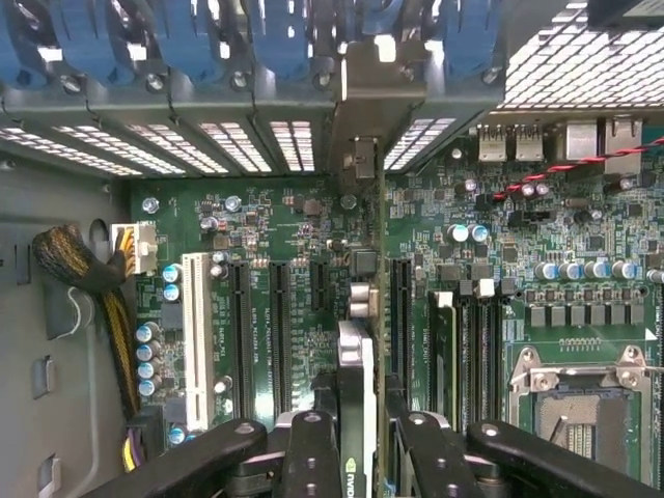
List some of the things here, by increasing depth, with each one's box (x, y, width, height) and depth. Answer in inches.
black cable bundle: [33, 225, 107, 195], 5.5 in
white power connector: [111, 222, 47, 53], 7.5 in
white PCI slot: [182, 253, 33, 178], 7.7 in
green computer motherboard: [132, 137, 532, 349], 8.2 in

